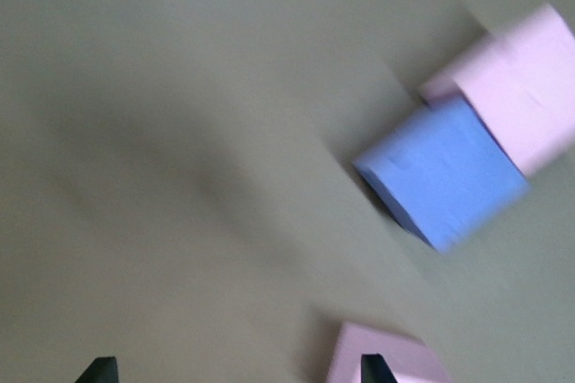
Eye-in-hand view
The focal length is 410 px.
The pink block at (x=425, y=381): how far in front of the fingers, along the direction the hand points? 7.4 centimetres
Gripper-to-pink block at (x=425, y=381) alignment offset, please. right: 10.6 centimetres and down: 5.2 centimetres
